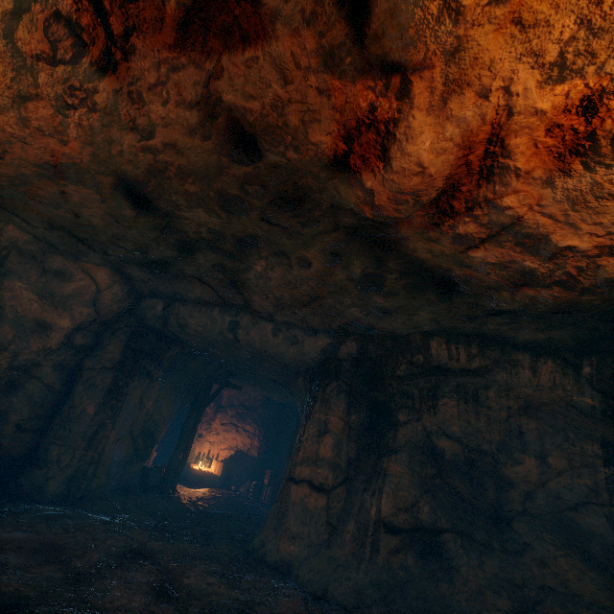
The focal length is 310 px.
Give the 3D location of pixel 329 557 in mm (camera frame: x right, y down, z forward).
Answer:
(439, 4887, 5980)

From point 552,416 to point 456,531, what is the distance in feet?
10.2

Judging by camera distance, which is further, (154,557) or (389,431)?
(389,431)

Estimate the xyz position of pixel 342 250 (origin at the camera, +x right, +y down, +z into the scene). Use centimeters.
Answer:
(57, -91, 500)

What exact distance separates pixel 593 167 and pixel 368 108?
195cm

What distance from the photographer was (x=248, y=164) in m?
3.47

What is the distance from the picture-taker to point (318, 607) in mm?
4980

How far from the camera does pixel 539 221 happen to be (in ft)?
10.3

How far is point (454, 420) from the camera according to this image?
711cm

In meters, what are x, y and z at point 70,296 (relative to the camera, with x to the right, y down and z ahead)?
(-5.57, -0.24, 7.23)

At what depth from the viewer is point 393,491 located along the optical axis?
645 cm

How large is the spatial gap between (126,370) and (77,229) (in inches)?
179

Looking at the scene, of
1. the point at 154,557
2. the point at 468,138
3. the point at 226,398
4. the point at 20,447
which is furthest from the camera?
the point at 226,398

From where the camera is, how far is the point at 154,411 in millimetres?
10133

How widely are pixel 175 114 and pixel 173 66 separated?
42 cm

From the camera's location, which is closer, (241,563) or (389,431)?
(241,563)

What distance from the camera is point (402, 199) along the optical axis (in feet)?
10.2

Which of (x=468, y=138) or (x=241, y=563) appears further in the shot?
(x=241, y=563)

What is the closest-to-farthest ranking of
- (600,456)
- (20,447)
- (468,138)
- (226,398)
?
(468,138)
(600,456)
(20,447)
(226,398)

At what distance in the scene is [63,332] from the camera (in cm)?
752

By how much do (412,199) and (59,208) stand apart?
514 cm

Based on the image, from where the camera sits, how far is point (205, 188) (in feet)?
13.1

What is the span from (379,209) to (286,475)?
654cm
